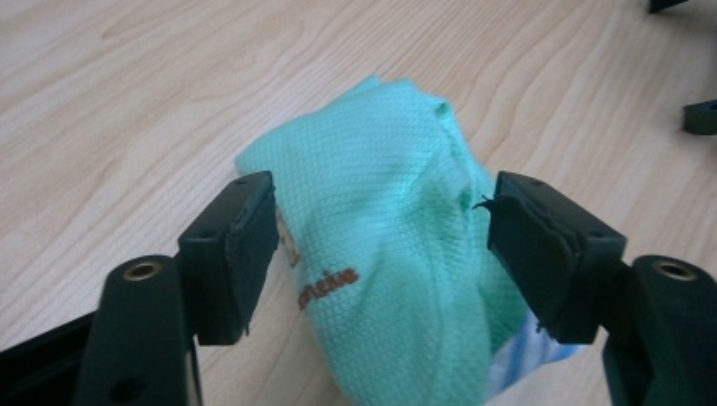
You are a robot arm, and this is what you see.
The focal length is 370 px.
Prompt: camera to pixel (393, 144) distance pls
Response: 13.9 cm

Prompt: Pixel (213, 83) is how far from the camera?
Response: 18.2 cm

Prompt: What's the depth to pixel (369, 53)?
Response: 20.1 cm

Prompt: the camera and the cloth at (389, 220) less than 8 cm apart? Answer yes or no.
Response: no

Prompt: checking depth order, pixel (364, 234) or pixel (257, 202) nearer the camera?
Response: pixel (257, 202)

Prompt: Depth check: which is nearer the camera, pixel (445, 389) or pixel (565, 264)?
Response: pixel (565, 264)

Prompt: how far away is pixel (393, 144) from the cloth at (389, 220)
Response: 2.9 cm

